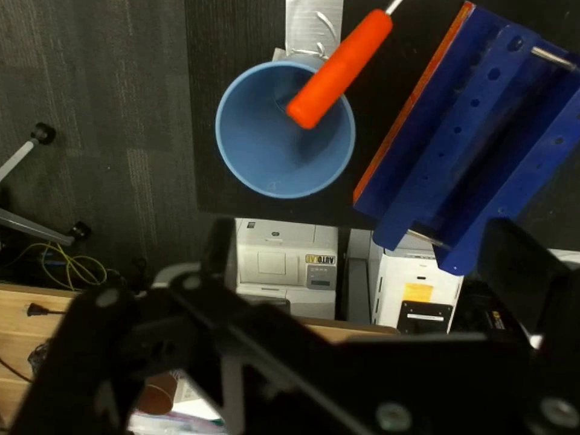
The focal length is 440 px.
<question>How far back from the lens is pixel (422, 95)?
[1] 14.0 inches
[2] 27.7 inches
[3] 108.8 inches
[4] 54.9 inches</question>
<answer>1</answer>
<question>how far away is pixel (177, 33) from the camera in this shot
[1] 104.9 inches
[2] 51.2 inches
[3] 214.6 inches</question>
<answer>2</answer>
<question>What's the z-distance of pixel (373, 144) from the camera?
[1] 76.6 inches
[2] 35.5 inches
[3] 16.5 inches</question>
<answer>3</answer>
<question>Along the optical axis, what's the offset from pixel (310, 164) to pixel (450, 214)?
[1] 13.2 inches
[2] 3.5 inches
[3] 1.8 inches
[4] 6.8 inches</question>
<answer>2</answer>
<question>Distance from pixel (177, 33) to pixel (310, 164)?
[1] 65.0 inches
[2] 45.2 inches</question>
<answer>2</answer>
